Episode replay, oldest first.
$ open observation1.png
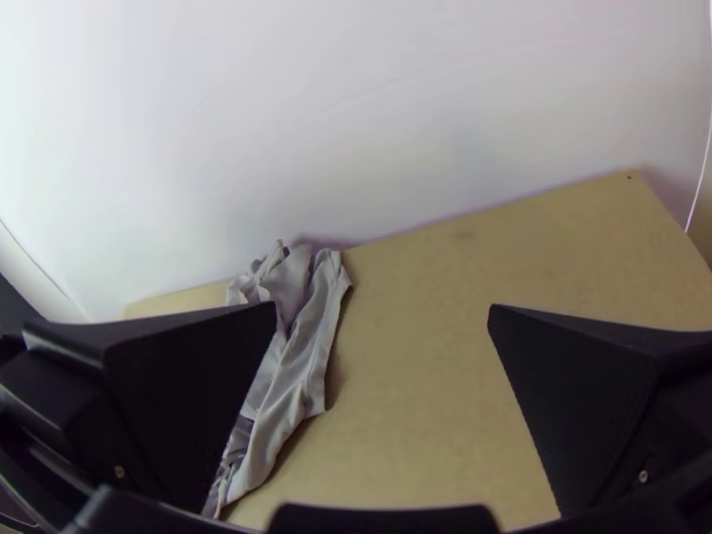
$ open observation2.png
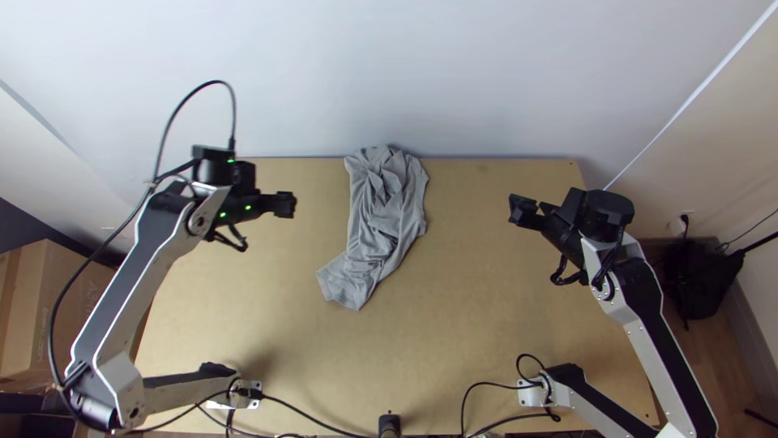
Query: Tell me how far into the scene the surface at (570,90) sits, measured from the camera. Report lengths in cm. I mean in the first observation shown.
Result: 36.6
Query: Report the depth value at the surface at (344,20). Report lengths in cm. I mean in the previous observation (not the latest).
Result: 33.3
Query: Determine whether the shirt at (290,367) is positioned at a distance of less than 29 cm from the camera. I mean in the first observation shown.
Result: No.
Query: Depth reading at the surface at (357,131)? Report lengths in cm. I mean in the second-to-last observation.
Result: 44.8
